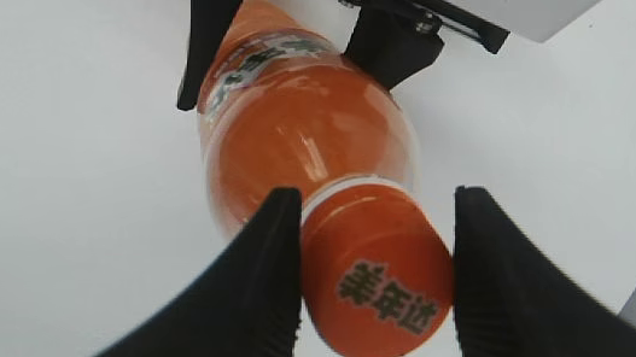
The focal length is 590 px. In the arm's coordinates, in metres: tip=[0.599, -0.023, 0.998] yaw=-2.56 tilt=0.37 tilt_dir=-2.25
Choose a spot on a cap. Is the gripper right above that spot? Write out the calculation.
Cap: pixel (378, 287)
Spot straight below the gripper: (380, 237)
Gap right in the picture ~ -0.006 m
Gap up in the picture ~ 0.000 m
Picture right, in the arm's axes = (cos(yaw), sin(yaw)) = (cos(-2.56), sin(-2.56)) = (-0.836, -0.549)
Picture up, in the arm's axes = (-sin(yaw), cos(yaw)) = (0.549, -0.836)
Move = gap right * picture right + gap up * picture up = -0.006 * (-0.836, -0.549) + 0.000 * (0.549, -0.836) = (0.005, 0.003) m
Goal = tip + move = (0.599, -0.023) + (0.005, 0.003) = (0.604, -0.020) m
Length of the move = sqrt(0.005**2 + 0.003**2) = 0.006 m
Lined up (within 0.02 m)? 0.006 < 0.02, so yes
